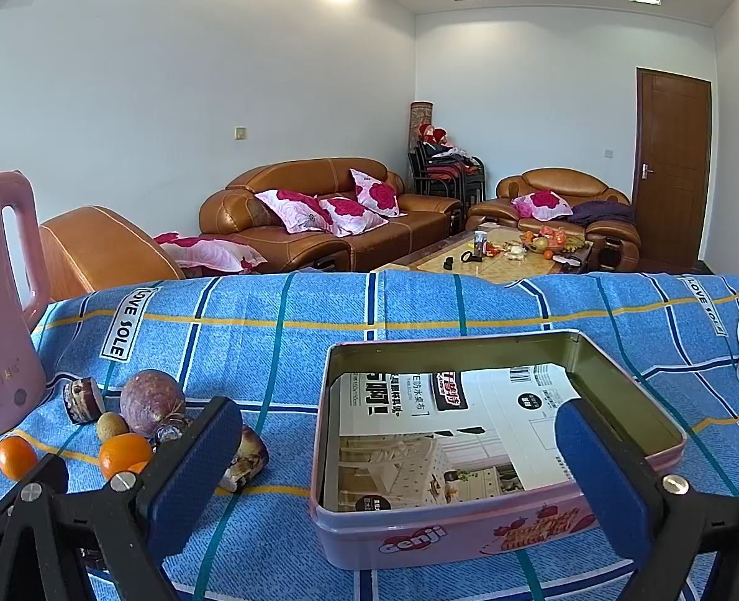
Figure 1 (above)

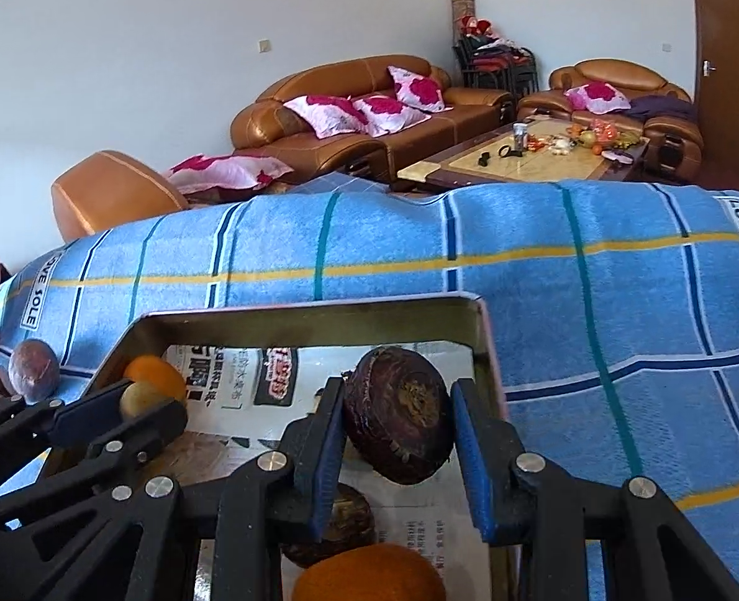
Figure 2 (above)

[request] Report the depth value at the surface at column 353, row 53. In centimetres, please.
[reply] 260.5
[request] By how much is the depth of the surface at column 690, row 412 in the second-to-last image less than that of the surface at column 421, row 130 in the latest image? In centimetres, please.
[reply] 193.0
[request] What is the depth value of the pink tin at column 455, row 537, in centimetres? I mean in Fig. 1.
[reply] 14.2
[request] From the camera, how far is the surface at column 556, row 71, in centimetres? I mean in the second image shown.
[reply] 276.1
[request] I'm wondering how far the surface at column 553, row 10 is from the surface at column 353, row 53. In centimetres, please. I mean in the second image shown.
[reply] 213.2
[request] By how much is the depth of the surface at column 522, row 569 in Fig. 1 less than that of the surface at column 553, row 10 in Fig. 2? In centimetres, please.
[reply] 249.3
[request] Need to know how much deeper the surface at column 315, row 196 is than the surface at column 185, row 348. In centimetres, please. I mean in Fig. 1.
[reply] 239.3
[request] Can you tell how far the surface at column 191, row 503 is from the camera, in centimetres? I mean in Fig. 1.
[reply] 7.3
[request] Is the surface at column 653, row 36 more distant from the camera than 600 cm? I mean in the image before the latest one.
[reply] no
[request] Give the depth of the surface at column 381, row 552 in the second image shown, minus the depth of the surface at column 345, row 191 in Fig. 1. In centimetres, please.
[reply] -285.4
